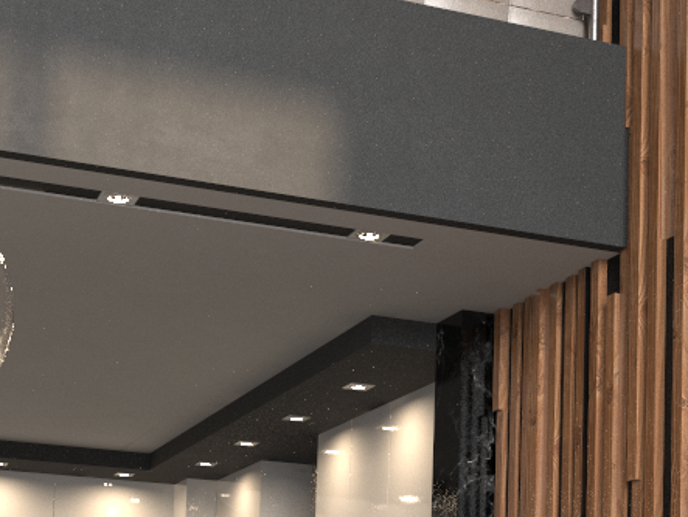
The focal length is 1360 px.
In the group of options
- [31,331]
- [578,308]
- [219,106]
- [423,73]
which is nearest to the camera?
[219,106]

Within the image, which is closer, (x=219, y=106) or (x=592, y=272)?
(x=219, y=106)

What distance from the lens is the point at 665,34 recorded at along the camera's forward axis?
4.10 m

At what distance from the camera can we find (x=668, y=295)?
12.7 ft

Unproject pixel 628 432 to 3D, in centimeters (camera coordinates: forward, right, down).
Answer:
(387, 80, 49)

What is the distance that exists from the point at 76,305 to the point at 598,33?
6.30 ft

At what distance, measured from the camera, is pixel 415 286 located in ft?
14.8

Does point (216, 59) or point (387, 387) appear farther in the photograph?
point (387, 387)

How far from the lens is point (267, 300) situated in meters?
4.69

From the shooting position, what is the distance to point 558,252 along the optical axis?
4144mm

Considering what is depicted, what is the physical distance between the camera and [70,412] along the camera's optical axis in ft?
21.8

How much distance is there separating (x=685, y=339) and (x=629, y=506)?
0.50 metres

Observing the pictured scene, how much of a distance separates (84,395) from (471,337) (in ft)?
7.41

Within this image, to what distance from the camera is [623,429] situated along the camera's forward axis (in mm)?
3933

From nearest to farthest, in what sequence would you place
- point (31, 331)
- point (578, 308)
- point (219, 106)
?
point (219, 106)
point (578, 308)
point (31, 331)

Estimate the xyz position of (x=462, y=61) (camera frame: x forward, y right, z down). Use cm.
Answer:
(405, 32, -53)

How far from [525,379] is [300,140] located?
1.23 meters

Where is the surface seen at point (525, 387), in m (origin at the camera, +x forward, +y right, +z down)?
(4.50, 0.59, 0.42)

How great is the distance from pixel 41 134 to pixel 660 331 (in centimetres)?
174

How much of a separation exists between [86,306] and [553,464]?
5.67 ft

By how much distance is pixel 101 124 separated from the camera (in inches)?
141

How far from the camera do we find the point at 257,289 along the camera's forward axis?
180 inches

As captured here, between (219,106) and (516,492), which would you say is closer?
(219,106)
